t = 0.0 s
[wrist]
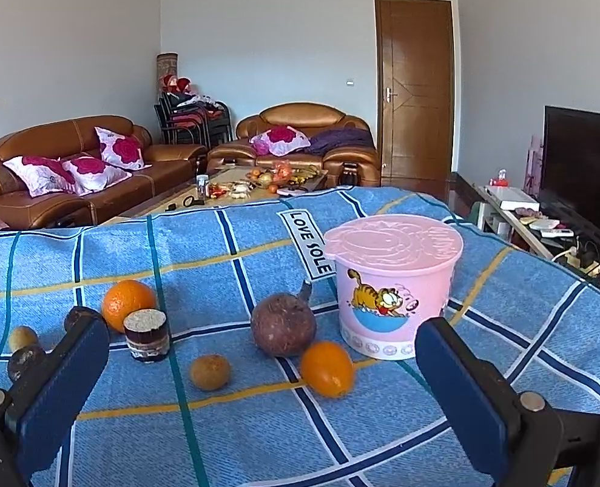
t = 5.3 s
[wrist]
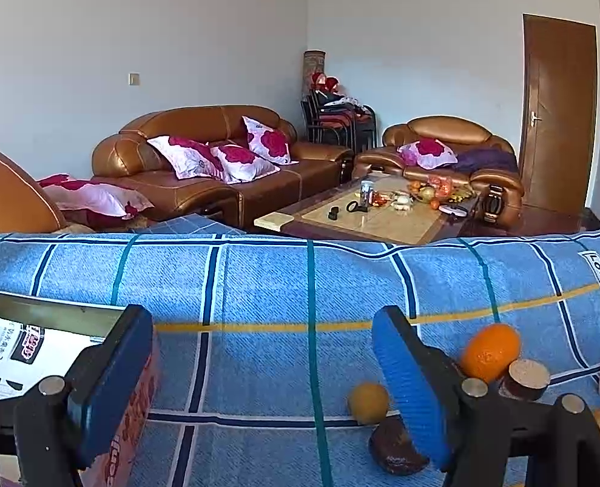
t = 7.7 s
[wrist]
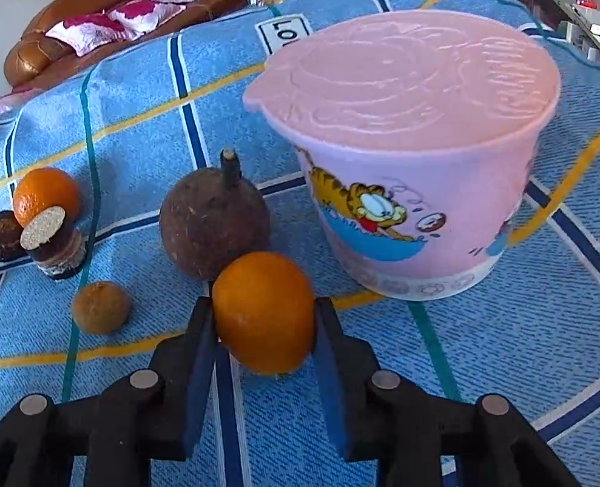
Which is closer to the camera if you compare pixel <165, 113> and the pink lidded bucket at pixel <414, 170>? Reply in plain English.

The closer one is the pink lidded bucket at pixel <414, 170>.

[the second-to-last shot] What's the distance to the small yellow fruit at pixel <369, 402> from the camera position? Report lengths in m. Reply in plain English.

Depth: 0.208 meters.

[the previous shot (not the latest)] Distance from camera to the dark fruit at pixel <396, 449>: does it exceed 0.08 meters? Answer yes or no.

yes

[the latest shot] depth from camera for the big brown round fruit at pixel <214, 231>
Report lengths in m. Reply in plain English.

Looks like 0.141 meters.

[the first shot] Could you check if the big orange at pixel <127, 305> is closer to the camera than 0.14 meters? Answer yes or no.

no

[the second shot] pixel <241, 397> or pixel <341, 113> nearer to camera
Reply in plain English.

I'd say pixel <241, 397>.

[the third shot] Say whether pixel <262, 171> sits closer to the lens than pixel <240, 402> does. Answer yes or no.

no

